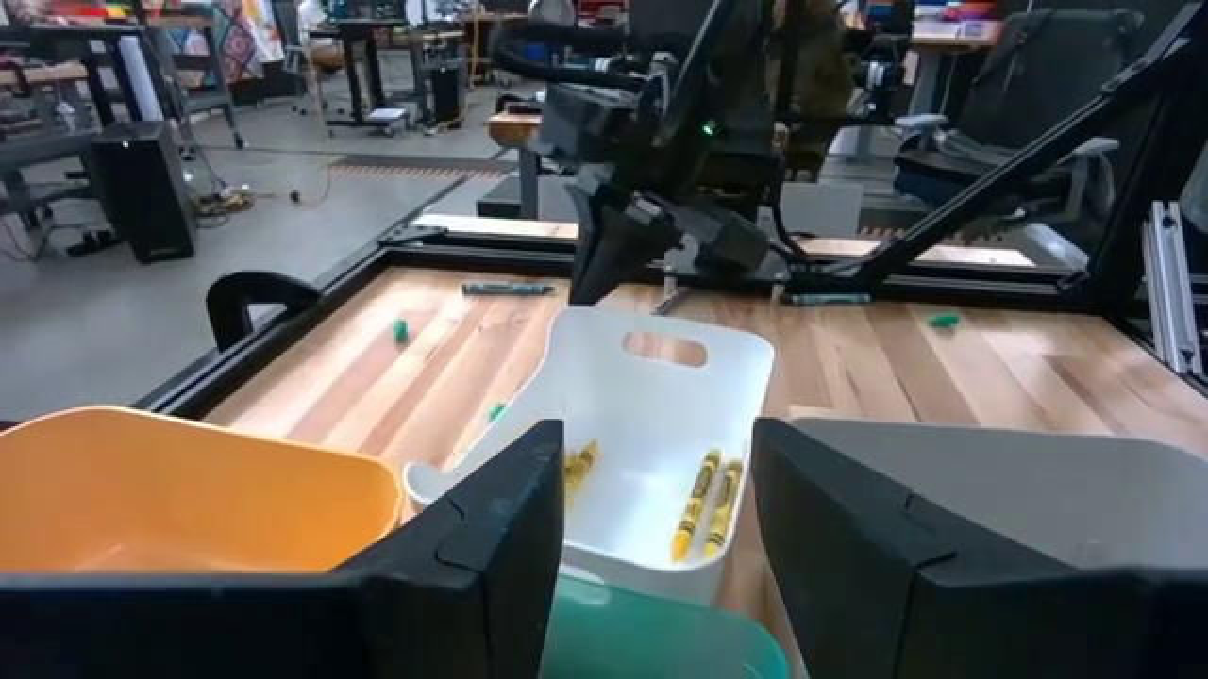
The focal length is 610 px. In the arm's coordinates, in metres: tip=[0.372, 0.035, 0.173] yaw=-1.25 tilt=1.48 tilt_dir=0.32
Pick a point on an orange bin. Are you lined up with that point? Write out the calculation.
Orange bin: pixel (172, 495)
Where the gripper would land if it went straight down: below the image
Error right in the image ≈ -0.230 m
Error up in the image ≈ 0.151 m
Image right, in the arm's axes = (cos(yaw), sin(yaw)) = (cos(-1.25), sin(-1.25)) = (0.315, -0.949)
Image up, in the arm's axes = (-sin(yaw), cos(yaw)) = (0.949, 0.315)
Move = error right * image right + error up * image up = -0.230 * (0.315, -0.949) + 0.151 * (0.949, 0.315) = (0.071, 0.266) m
Target = tip + move = (0.372, 0.035) + (0.071, 0.266) = (0.443, 0.301) m
Length of the move = sqrt(0.071^2 + 0.266^2) = 0.275 m
Lined up (within 0.02 m)? 0.275 >= 0.02, so no
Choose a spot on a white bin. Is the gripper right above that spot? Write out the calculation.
White bin: pixel (652, 425)
Where the gripper would land if it went straight down: below the image
Error right in the image ≈ 0.020 m
Error up in the image ≈ 0.263 m
Image right, in the arm's axes = (cos(yaw), sin(yaw)) = (cos(-1.25), sin(-1.25)) = (0.315, -0.949)
Image up, in the arm's axes = (-sin(yaw), cos(yaw)) = (0.949, 0.315)
Move = error right * image right + error up * image up = 0.020 * (0.315, -0.949) + 0.263 * (0.949, 0.315) = (0.256, 0.064) m
Target = tip + move = (0.372, 0.035) + (0.256, 0.064) = (0.628, 0.099) m
Length of the move = sqrt(0.256^2 + 0.064^2) = 0.264 m
Lined up (within 0.02 m)? 0.264 >= 0.02, so no
